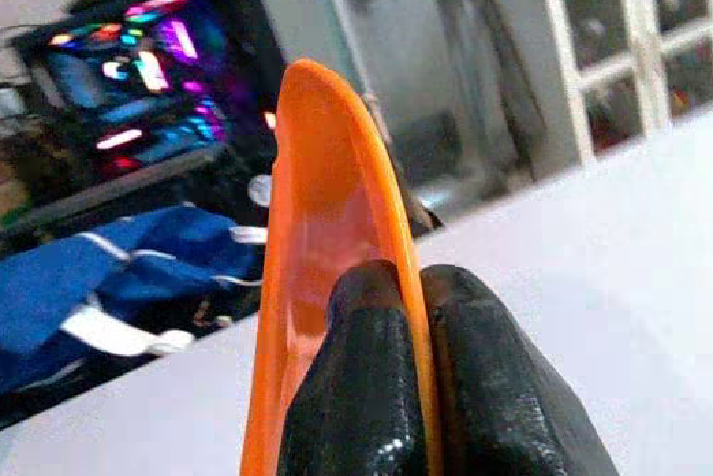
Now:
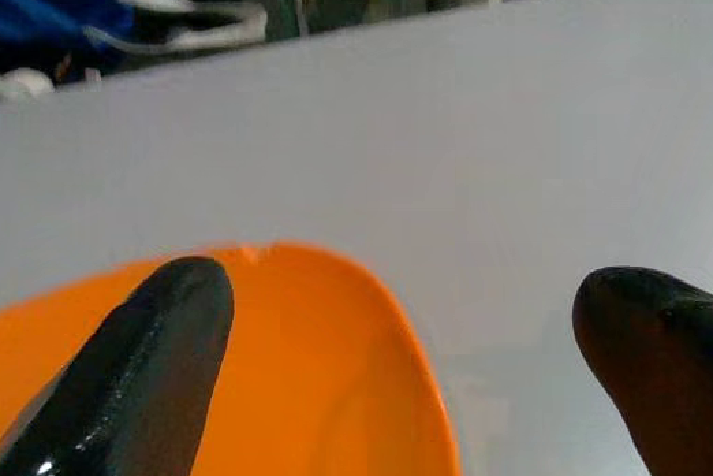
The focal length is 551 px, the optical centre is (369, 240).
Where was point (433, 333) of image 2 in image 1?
out of view
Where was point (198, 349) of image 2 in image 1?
on the gripper
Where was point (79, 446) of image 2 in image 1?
on the gripper
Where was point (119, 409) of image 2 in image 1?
on the gripper
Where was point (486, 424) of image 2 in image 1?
out of view
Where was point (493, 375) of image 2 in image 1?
out of view
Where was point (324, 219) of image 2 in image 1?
hidden
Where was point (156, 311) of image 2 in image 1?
on the gripper
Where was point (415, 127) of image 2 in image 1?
hidden
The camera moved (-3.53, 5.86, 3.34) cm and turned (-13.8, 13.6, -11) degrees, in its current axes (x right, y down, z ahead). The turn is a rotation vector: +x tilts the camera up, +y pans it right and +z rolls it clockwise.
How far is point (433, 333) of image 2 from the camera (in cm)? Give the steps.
Same point in image 1: out of view, so can't triangulate
Depth by eye ≈ 22.2 cm
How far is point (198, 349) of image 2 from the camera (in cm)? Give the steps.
Same point in image 1: it moves with the camera, so can't triangulate
Depth by eye ≈ 8.4 cm
